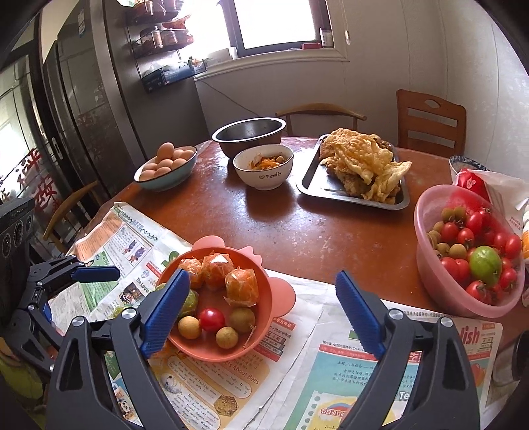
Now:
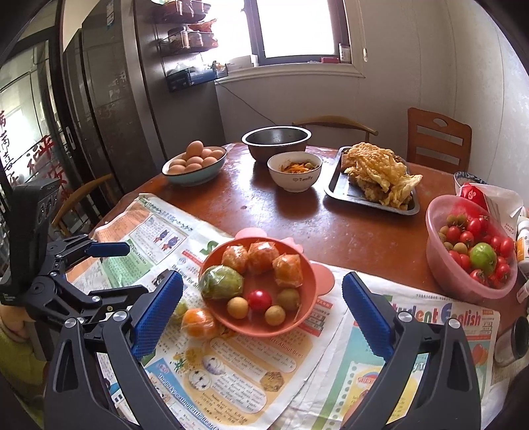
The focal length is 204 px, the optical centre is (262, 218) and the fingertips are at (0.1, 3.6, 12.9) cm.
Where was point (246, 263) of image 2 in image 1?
[201, 278]
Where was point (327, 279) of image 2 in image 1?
[287, 296]
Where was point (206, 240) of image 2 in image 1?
[169, 250]
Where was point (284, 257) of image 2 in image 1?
[236, 273]
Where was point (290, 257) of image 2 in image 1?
[243, 272]
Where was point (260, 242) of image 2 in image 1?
[214, 254]
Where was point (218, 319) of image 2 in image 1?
[170, 339]
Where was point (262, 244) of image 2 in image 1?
[215, 257]
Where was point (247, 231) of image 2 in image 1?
[204, 241]
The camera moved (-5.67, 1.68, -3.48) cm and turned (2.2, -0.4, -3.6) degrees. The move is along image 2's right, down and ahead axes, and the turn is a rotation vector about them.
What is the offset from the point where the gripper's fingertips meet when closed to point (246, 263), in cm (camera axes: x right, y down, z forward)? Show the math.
Same point in image 1: (201, 278)
Lens distortion: too large to triangulate
Estimated depth ≈ 26.2 cm
Right of the camera = (x - centre x) × depth / focal length = (246 - 262) × 26.2 / 204 = -2.1 cm
Down from the camera = (y - centre y) × depth / focal length = (263 - 218) × 26.2 / 204 = 5.8 cm
Offset = (right, down, depth) - fingertips = (-2.1, 5.8, 26.2) - (0.1, 3.6, 12.9) = (-2.2, 2.2, 13.3) cm
If I closed now, would that point be between the fingertips? no
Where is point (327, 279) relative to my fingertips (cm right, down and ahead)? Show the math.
Same point in image 1: (287, 296)
Lens distortion: too large to triangulate
Estimated depth ≈ 22.6 cm
Right of the camera ≈ 7.8 cm
Down from the camera ≈ 7.2 cm
Offset = (right, down, depth) - fingertips = (7.8, 7.2, 22.6) - (0.1, 3.6, 12.9) = (7.7, 3.6, 9.7) cm
If I closed now, would that point be between the fingertips? no
